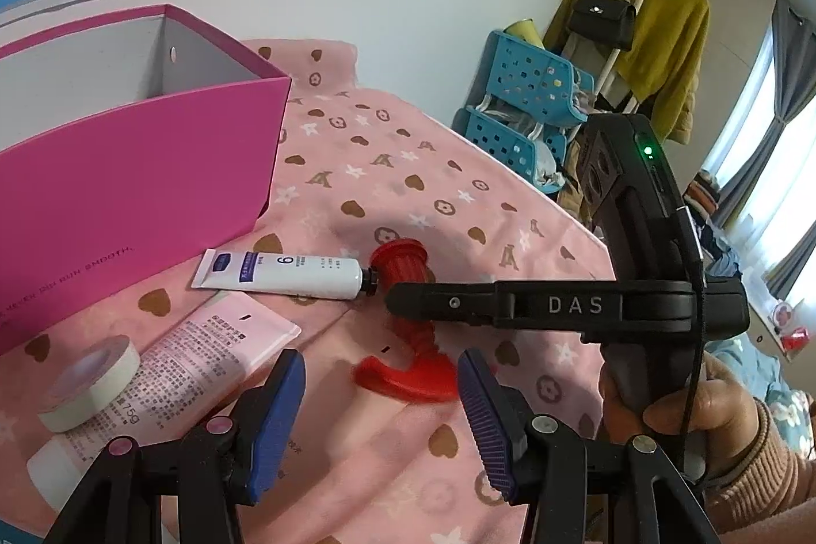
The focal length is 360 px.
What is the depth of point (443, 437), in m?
0.161
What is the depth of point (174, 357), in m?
0.132
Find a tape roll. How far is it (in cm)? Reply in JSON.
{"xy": [90, 382], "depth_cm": 9.6}
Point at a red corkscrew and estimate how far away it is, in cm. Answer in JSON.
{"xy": [400, 261], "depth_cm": 20.9}
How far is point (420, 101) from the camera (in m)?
0.696
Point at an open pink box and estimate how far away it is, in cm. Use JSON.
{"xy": [92, 206], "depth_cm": 11.7}
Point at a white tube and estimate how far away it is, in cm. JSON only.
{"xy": [277, 273], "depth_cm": 18.6}
